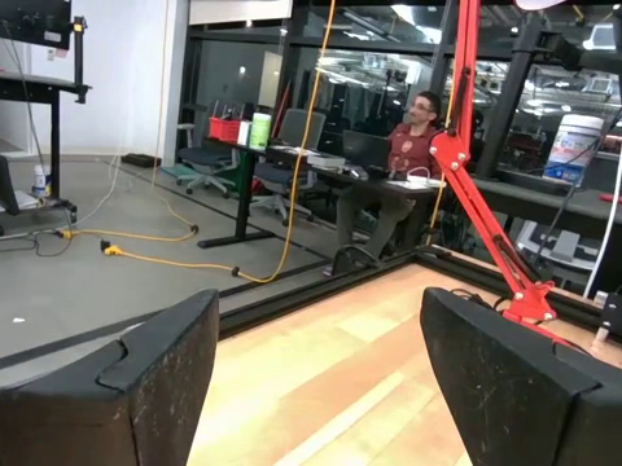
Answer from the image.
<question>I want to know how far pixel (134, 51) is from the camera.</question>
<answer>about 409.2 cm</answer>
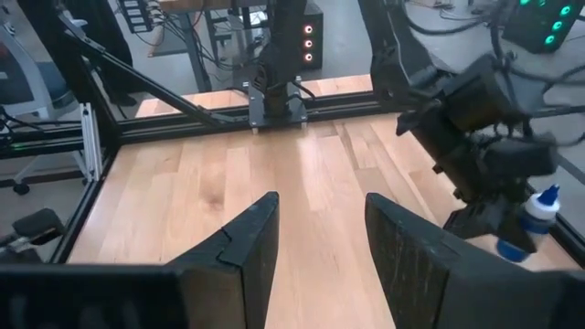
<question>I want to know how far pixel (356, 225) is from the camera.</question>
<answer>about 45.9 cm</answer>
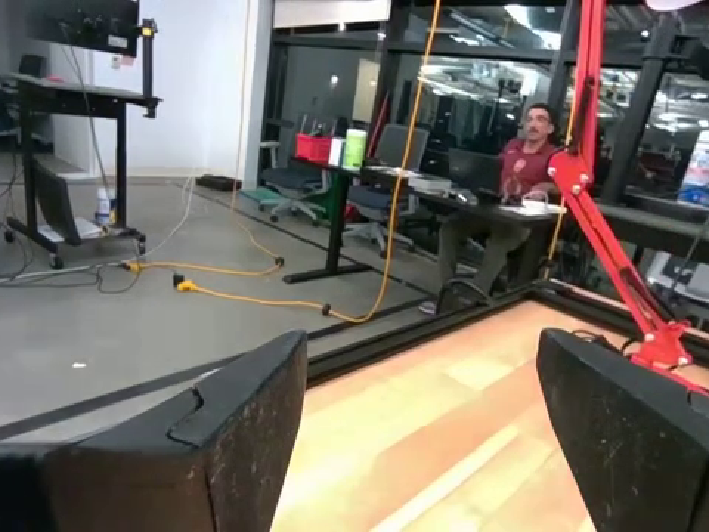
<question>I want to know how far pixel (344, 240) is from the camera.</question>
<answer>about 380.8 cm</answer>
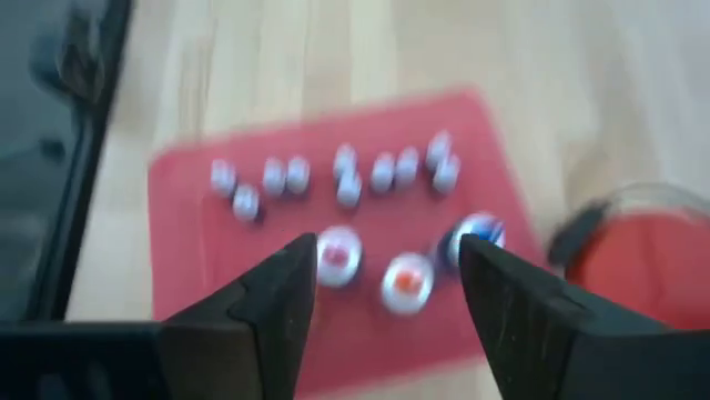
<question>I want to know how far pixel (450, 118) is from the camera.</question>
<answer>about 34.0 cm</answer>
